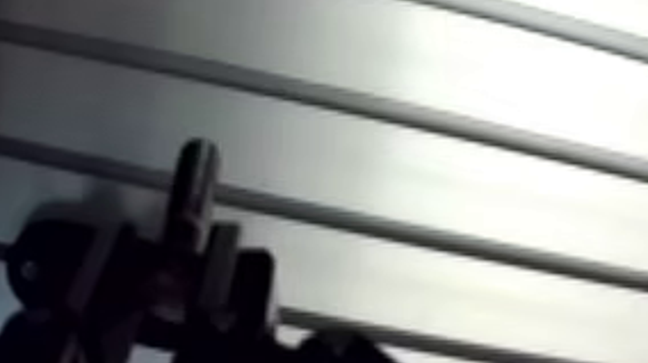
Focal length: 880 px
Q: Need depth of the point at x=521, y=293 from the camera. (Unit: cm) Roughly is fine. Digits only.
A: 38
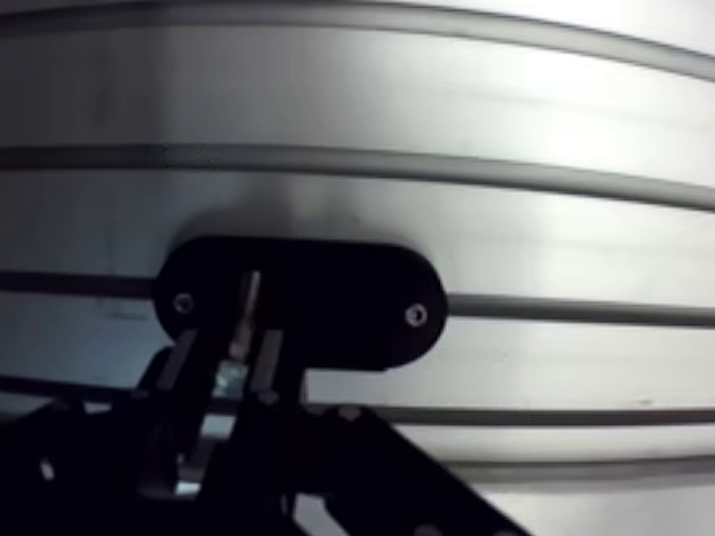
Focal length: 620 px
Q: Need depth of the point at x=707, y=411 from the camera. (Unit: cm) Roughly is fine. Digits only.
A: 25
